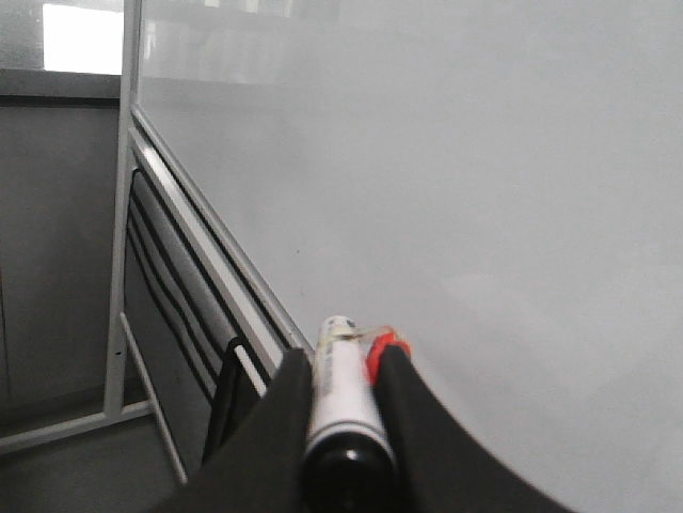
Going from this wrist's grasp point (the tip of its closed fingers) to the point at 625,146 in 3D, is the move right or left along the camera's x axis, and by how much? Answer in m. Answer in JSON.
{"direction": "right", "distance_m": 0.108}

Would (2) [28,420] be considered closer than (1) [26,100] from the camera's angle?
No

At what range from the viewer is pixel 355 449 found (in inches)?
3.03

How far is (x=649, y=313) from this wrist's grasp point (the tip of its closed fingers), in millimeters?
147

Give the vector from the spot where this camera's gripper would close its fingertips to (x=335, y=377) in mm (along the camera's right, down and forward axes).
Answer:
(-3, -6, -15)

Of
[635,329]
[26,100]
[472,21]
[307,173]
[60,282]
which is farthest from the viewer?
[60,282]

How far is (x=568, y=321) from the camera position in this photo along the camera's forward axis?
0.769 ft

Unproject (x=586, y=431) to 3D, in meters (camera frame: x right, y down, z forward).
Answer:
(0.107, 0.082, 0.234)

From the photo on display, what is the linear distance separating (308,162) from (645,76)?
9.57 inches

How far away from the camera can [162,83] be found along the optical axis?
0.664 metres

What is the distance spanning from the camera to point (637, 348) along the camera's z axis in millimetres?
211

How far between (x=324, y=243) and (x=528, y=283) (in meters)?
0.173

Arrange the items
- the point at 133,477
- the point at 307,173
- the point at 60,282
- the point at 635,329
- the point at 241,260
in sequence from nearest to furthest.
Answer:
the point at 635,329 < the point at 307,173 < the point at 241,260 < the point at 60,282 < the point at 133,477

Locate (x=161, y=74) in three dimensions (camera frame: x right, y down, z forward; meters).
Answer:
(-0.233, -0.216, 0.664)

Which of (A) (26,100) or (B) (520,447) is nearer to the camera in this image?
(B) (520,447)

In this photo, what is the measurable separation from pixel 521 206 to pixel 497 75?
0.064m

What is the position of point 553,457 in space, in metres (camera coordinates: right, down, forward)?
(0.099, 0.101, 0.251)

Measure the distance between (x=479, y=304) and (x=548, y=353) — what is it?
0.141 ft

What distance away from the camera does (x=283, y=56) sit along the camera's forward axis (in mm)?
412

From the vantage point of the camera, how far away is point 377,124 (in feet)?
1.069

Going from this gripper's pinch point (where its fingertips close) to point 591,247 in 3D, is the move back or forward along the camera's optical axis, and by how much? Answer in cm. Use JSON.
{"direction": "forward", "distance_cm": 10.4}

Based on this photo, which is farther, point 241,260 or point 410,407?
point 241,260

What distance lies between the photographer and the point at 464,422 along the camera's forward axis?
295mm

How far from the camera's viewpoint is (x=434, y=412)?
8.5 cm

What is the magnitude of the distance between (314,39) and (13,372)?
3.040ft

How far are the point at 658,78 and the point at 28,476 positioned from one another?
4.057 ft

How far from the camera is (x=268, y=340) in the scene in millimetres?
482
